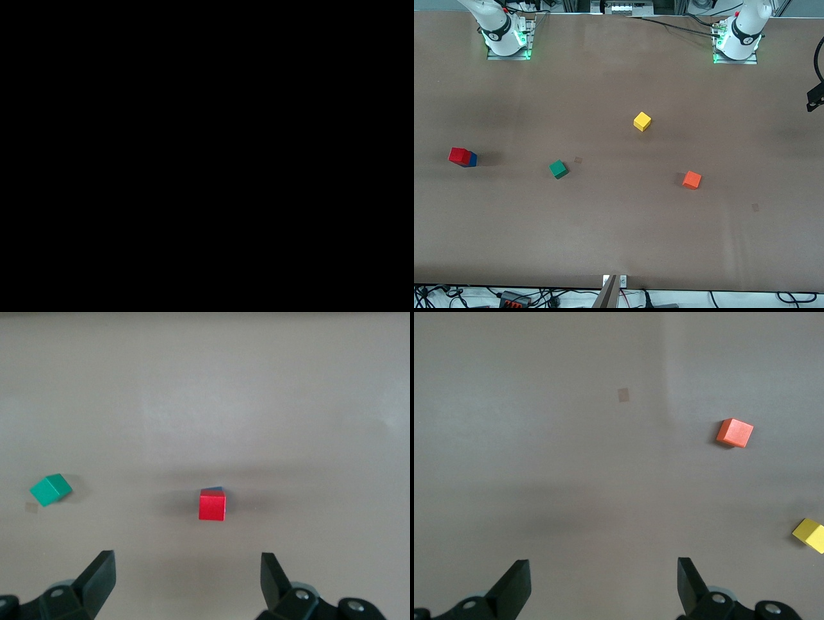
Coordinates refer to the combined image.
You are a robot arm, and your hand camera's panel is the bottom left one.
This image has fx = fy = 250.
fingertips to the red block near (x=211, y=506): 0.313 meters
